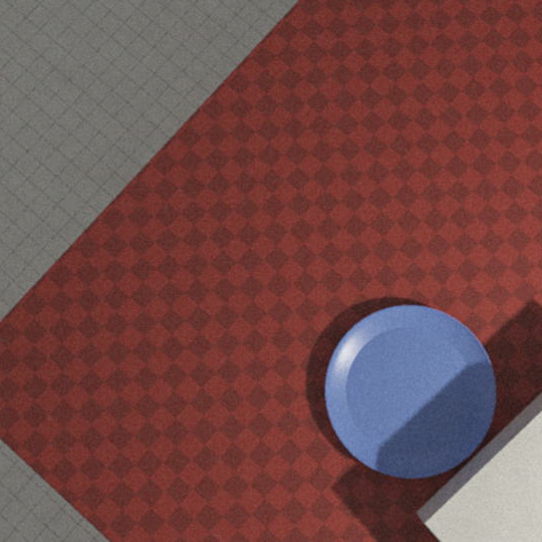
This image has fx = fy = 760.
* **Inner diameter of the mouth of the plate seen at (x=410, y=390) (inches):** 6
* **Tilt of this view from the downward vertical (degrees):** 11
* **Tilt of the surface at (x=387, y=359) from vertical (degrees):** 90
